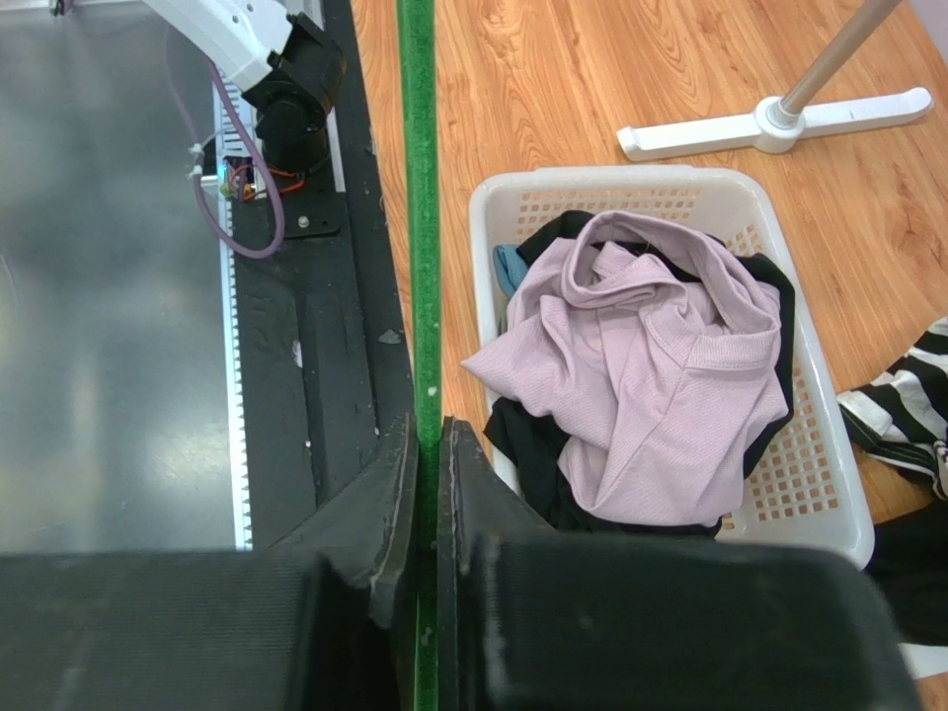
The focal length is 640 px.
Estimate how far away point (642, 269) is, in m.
0.46
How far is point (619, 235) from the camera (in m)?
0.51
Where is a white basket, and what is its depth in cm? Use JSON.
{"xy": [806, 510], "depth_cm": 48.9}
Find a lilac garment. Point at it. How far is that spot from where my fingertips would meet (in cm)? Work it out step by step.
Where the fingertips would meet: pixel (424, 426), depth ≈ 14.9 cm
Lilac garment: pixel (635, 354), depth ≈ 45.1 cm
Ahead = object depth - fingertip depth = 45.1 - 14.9 = 30.2 cm
Right of the fingertips ≈ 14.8 cm
Down from the fingertips ≈ -1.7 cm
Straight-line distance = √(ahead² + right² + down²) = √(30.2² + 14.8² + (-1.7)²) = 33.7 cm
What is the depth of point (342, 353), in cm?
59.5
